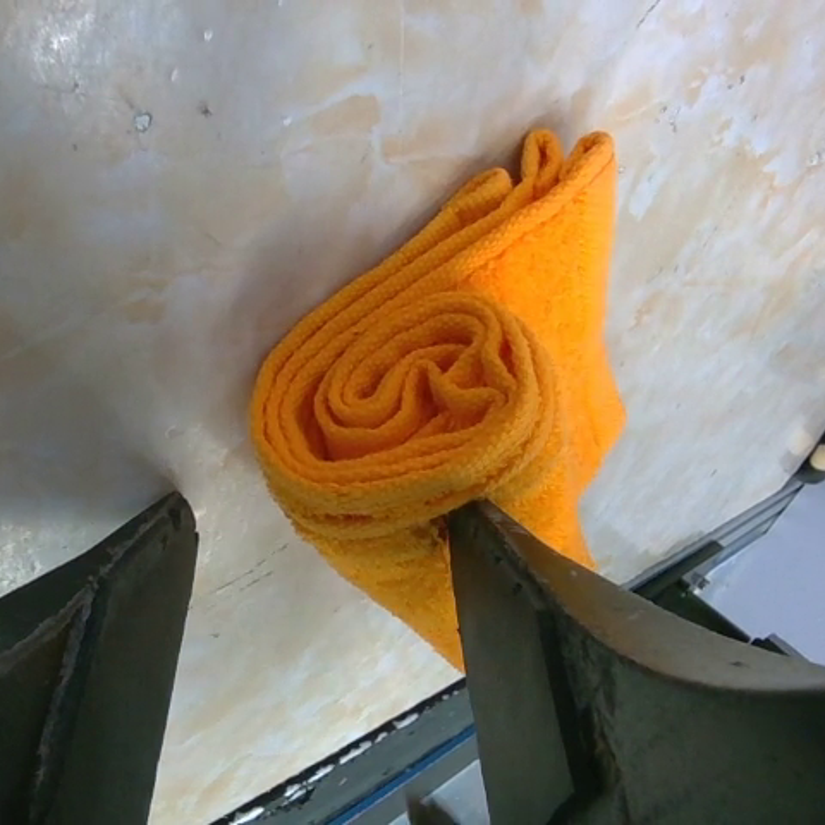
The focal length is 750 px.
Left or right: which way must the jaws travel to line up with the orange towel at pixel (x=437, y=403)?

right

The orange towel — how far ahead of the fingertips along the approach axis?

around 0.7 cm

